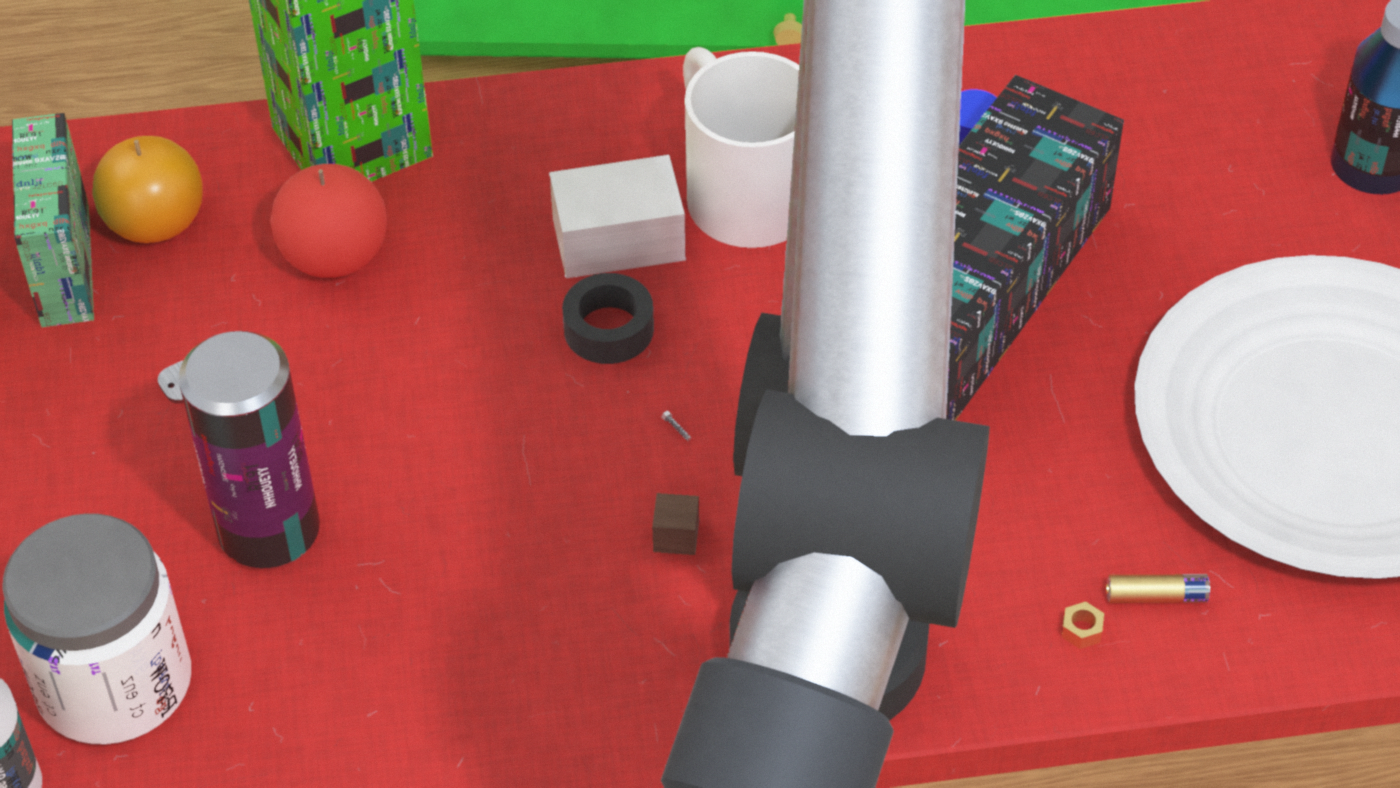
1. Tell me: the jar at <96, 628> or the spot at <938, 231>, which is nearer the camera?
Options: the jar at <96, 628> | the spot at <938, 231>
the spot at <938, 231>
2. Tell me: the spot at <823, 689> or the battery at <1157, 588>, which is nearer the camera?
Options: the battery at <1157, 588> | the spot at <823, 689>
the spot at <823, 689>
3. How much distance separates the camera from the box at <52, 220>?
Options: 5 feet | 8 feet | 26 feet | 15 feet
5 feet
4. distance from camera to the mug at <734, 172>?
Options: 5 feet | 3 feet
5 feet
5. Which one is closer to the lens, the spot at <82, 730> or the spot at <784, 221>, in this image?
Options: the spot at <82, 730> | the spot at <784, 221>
the spot at <82, 730>
